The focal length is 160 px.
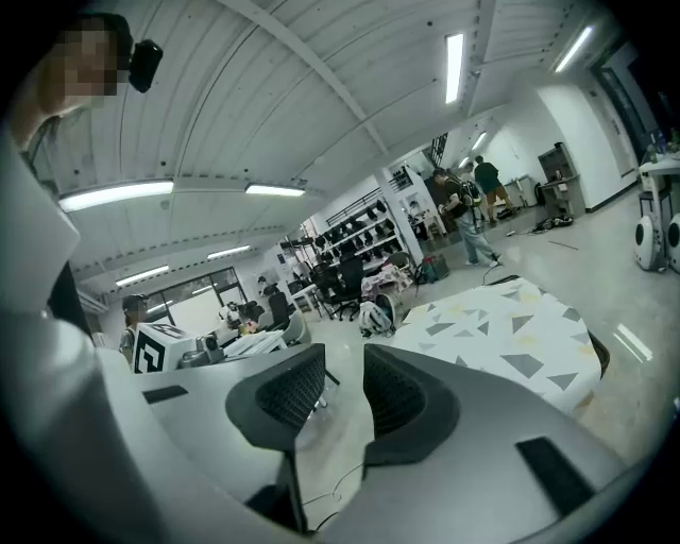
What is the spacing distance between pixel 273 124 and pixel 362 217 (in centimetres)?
259.8

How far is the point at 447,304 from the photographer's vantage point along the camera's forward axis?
68.4 cm

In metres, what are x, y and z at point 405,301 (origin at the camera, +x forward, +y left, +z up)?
(2.475, -1.035, -0.560)

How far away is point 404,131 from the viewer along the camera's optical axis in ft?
8.639

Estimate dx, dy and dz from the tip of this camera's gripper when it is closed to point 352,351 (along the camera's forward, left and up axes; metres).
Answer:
(1.761, -0.139, -1.003)

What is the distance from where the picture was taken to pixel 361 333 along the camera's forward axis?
2.138 m

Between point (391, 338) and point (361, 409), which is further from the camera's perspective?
point (391, 338)

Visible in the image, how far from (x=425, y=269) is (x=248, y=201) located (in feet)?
11.951

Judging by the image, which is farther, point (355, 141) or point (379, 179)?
point (379, 179)

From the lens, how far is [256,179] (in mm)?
2384

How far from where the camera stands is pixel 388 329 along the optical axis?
1892mm

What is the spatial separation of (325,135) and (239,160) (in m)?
1.355

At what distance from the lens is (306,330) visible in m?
1.349

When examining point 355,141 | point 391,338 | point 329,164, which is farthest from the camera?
point 329,164

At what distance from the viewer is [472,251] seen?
2.296 metres

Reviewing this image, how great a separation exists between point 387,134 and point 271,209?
310.3 cm

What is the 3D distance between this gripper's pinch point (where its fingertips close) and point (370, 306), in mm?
1926

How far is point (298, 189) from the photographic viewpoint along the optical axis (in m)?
2.798

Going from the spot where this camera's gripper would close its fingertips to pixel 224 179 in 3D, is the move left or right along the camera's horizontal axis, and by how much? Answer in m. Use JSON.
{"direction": "left", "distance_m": 1.773}

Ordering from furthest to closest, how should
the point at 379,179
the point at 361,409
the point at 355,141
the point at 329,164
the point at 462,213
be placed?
the point at 379,179 → the point at 329,164 → the point at 355,141 → the point at 462,213 → the point at 361,409

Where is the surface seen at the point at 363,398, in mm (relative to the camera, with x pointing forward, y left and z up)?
(1087, -182, -1081)

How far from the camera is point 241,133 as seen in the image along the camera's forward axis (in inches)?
55.01

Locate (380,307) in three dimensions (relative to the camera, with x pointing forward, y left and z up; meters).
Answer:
(2.167, -0.548, -0.571)

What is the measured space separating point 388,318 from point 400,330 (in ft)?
4.274

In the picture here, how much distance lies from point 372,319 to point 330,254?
240.3cm

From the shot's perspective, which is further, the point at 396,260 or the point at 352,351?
the point at 396,260

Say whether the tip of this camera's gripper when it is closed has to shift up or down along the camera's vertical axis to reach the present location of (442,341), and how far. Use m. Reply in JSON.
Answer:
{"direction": "down", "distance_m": 0.217}
